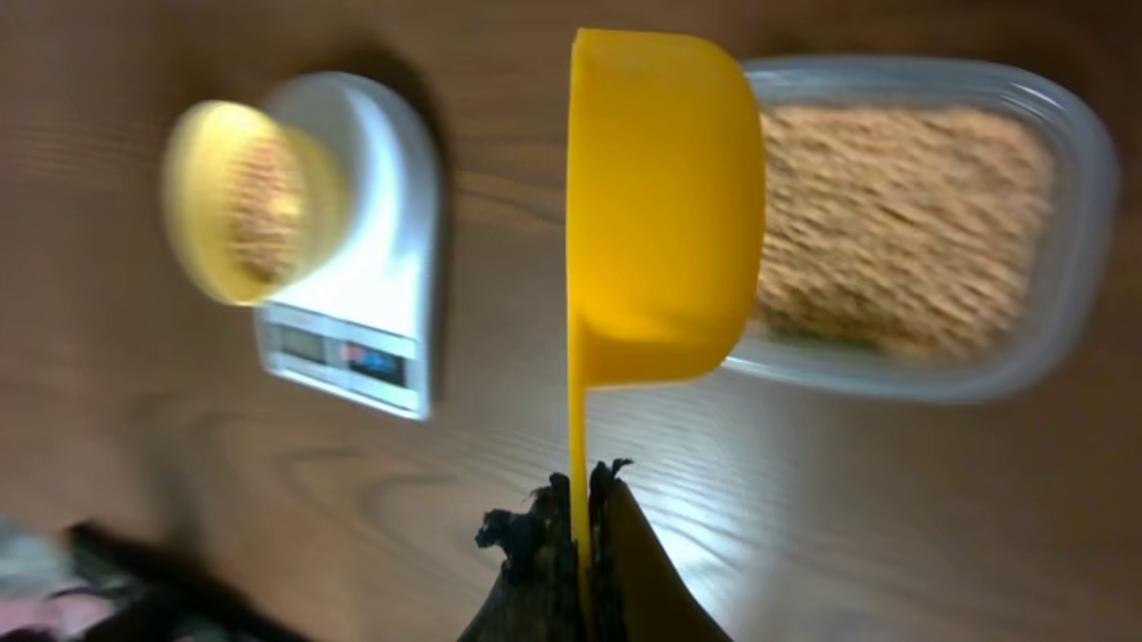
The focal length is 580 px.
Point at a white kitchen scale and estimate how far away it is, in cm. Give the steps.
Position in the image: (347, 327)
Edge pixels: (344, 396), (354, 75)
Size in the image = √((354 - 344)² + (396 - 75)²) = 321 px
Actual size ≈ 22.0 cm
Distance from the camera = focal length × actual size / size in the image = 580 × 22.0 / 321 = 39.8 cm
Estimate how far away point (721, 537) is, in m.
0.329
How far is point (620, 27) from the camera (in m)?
0.309
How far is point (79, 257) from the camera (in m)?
0.586
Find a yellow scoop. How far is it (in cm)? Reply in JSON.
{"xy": [664, 145], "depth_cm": 8.4}
